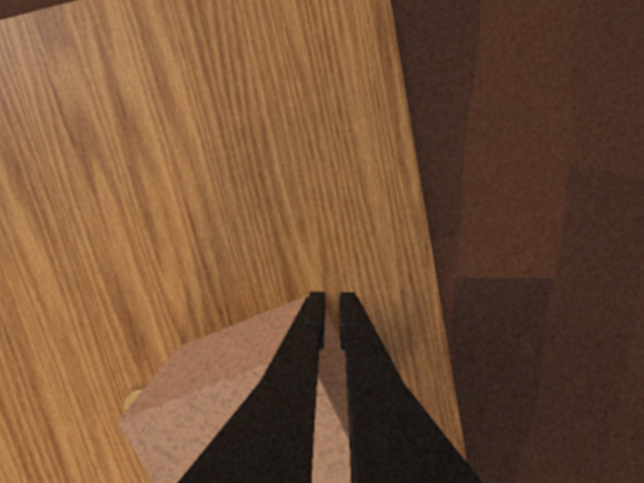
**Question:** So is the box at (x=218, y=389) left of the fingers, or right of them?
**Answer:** left

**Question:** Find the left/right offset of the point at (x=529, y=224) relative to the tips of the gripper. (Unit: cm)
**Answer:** right by 9.3 cm

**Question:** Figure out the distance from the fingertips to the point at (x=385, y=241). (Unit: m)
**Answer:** approximately 0.043 m

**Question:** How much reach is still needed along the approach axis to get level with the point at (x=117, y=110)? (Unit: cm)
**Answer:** approximately 3.4 cm

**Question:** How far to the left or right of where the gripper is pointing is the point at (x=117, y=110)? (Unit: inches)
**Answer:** left by 4.0 in

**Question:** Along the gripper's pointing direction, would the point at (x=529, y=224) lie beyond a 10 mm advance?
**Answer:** yes

